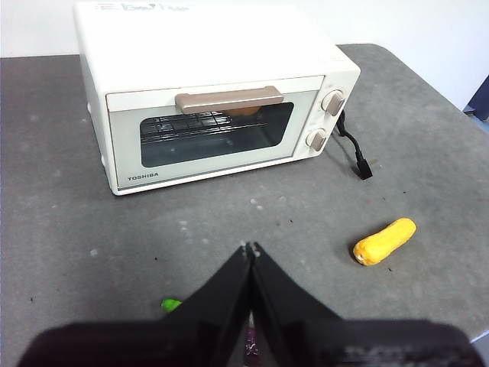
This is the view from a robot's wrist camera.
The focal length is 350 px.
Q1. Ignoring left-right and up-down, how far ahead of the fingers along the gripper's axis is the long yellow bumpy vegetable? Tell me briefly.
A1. 13.6 inches more.

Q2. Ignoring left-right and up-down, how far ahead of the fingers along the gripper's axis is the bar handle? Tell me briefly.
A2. 12.5 inches more.

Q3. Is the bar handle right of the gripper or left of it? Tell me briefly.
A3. Left, no doubt.

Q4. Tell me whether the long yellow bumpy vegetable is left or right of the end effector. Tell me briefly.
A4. Easy: right.

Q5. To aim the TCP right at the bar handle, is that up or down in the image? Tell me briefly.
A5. Go up to aim at the bar handle.

